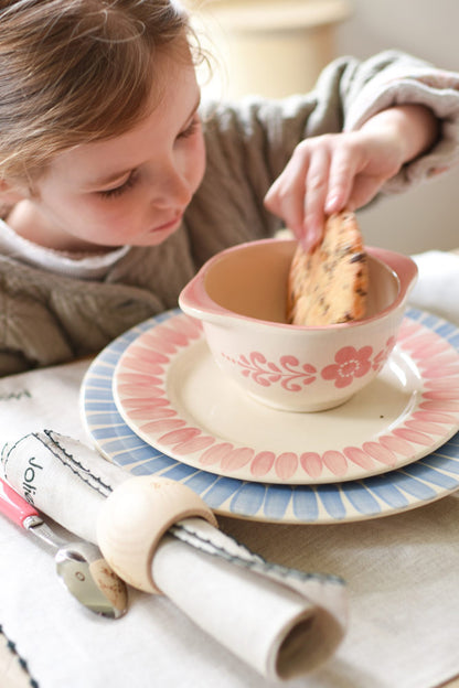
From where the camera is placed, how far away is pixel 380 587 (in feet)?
1.33

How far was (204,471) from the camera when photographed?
1.53 ft

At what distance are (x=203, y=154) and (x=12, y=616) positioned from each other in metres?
0.56

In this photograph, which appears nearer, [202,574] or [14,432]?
[202,574]

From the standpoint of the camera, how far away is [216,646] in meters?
0.37

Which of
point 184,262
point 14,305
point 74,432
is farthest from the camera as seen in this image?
point 184,262

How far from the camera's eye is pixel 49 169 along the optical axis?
2.14 ft

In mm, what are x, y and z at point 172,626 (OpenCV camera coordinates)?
(-33, 166, 382)

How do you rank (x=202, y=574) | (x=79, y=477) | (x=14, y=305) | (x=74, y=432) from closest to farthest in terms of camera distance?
(x=202, y=574)
(x=79, y=477)
(x=74, y=432)
(x=14, y=305)

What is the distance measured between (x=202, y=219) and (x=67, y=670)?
0.78 metres

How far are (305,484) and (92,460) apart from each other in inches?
5.9

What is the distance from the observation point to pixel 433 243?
7.29 feet

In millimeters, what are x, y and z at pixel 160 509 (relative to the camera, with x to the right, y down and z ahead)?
(-40, 96, 378)

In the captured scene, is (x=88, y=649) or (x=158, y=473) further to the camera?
(x=158, y=473)

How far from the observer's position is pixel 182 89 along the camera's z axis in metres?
0.65

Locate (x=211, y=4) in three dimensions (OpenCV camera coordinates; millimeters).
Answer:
(-45, -835, 1602)

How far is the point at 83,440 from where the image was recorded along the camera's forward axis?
1.88ft

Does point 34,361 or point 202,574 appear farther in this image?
point 34,361

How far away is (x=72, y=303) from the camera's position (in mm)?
862

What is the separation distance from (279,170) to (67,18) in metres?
0.55

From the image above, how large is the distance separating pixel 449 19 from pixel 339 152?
1.53 metres

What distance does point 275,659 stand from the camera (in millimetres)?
308

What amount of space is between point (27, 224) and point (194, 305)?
1.56 feet
